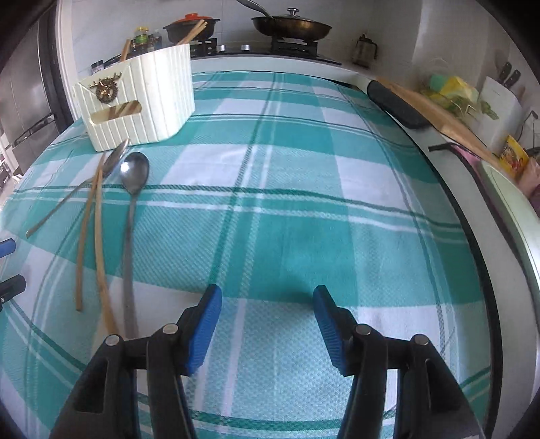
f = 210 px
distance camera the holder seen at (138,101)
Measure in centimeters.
17.5
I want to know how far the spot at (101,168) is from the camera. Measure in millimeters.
191
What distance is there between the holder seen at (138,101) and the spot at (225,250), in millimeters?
212
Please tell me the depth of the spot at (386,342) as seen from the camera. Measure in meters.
0.062
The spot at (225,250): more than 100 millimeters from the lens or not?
Yes.
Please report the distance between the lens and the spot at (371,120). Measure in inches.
12.4
